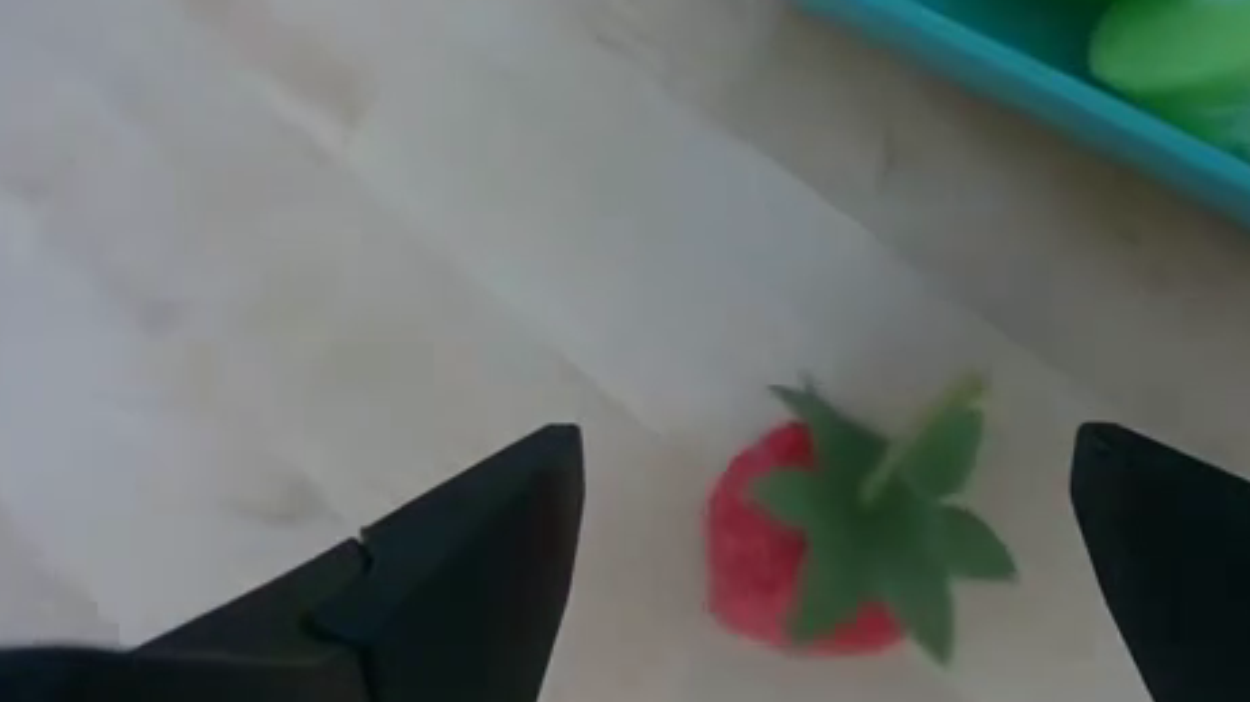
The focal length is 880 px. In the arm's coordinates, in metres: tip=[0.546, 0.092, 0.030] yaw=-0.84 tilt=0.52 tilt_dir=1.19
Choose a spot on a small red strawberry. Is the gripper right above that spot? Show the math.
Small red strawberry: at (841, 540)
Spot straight below the gripper: (836, 471)
Offset right in the picture ≈ 0.001 m
Offset up in the picture ≈ -0.008 m
Picture right, in the arm's axes = (cos(yaw), sin(yaw)) = (cos(-0.84), sin(-0.84)) = (0.667, -0.745)
Picture up, in the arm's axes = (-sin(yaw), cos(yaw)) = (0.745, 0.667)
Move = offset right * picture right + offset up * picture up = 0.001 * (0.667, -0.745) + (-0.008) * (0.745, 0.667) = (-0.005, -0.006) m
Goal = tip + move = (0.546, 0.092) + (-0.005, -0.006) = (0.541, 0.086) m
Distance to move = sqrt((-0.005)^2 + (-0.006)^2) = 0.008 m
Lined up (within 0.02 m)? 0.008 < 0.02, so yes
